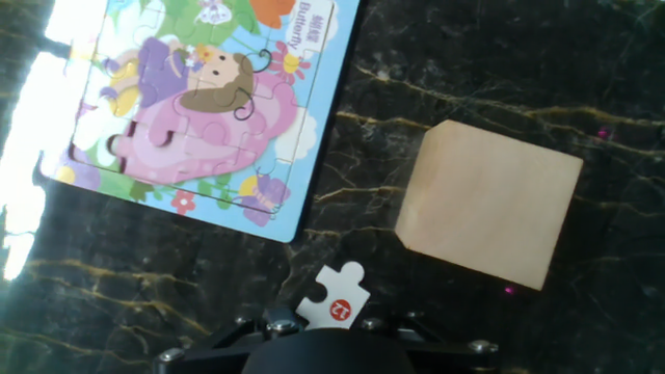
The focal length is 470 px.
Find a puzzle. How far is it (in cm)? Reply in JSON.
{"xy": [197, 104], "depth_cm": 26.0}
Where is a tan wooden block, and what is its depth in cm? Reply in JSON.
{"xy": [490, 203], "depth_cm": 19.9}
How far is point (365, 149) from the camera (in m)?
0.261
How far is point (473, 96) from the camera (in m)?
0.258
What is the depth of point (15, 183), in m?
0.268
